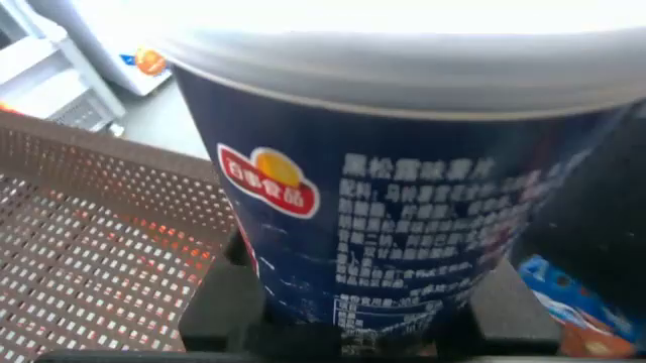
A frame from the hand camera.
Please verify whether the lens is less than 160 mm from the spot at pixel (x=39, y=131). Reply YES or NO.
NO
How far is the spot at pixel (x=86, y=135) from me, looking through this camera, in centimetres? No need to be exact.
Estimated at 29 cm.
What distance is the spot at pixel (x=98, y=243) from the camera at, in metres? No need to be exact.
The depth is 0.32 m.
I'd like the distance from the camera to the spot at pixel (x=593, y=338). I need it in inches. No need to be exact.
Estimated at 17 in.
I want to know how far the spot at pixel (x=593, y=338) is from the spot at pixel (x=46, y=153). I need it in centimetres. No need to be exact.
About 66 cm.
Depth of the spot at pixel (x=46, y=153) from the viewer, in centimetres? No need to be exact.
It's about 31 cm away.
